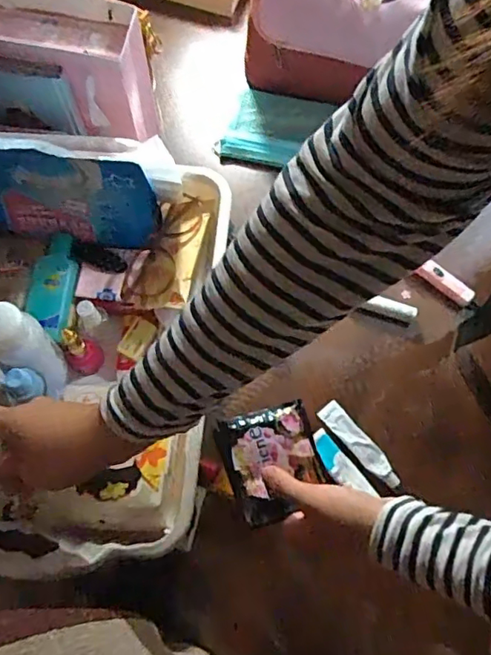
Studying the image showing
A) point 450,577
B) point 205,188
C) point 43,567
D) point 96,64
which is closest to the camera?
point 450,577

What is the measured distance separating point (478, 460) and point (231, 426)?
0.306 metres

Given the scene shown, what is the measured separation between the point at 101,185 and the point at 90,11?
0.197 metres

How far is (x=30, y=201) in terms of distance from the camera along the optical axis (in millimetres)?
546

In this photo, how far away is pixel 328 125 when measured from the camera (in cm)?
31.5

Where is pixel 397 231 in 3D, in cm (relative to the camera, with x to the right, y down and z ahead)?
(8.4, -5.5, 30.6)

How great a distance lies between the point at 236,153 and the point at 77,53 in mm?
246

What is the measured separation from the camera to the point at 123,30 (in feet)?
1.754

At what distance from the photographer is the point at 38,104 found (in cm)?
55.0

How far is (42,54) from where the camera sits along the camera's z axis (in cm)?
49.6

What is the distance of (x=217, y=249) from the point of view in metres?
0.554

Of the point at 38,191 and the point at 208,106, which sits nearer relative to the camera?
the point at 38,191

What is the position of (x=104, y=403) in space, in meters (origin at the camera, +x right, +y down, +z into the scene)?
(-0.097, 0.049, 0.369)

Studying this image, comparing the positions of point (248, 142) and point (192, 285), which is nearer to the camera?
point (192, 285)

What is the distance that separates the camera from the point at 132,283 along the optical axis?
1.853 feet

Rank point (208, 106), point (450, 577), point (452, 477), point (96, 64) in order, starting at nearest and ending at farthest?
point (450, 577) → point (96, 64) → point (452, 477) → point (208, 106)

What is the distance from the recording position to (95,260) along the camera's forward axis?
58.6 cm

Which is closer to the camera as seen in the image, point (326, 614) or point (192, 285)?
point (192, 285)

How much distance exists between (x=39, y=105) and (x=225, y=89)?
0.462 meters

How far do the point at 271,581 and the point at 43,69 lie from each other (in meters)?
0.619

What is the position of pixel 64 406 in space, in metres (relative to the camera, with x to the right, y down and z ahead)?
(-0.143, 0.059, 0.426)

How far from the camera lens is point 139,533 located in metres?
0.507

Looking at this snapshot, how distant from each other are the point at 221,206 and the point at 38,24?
279 mm
